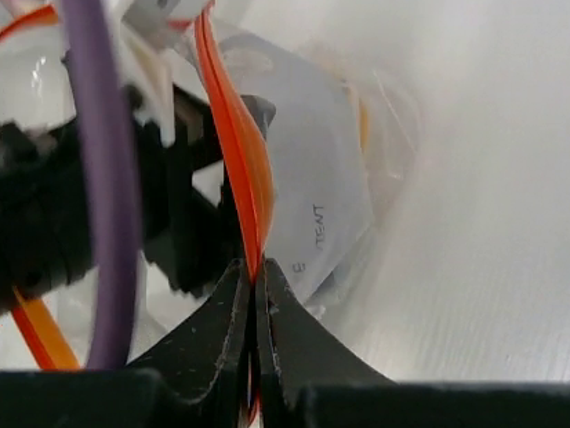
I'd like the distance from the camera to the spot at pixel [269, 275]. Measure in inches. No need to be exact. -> Roughly 5 in.
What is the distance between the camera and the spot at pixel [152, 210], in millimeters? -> 191 mm, roughly.
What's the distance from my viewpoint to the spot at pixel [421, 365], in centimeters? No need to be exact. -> Depth: 31 cm.
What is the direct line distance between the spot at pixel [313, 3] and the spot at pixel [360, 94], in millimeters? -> approx 77 mm
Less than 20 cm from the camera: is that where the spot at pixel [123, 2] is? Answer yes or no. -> yes
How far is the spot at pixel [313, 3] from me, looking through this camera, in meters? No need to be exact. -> It's roughly 0.37 m from the lens.
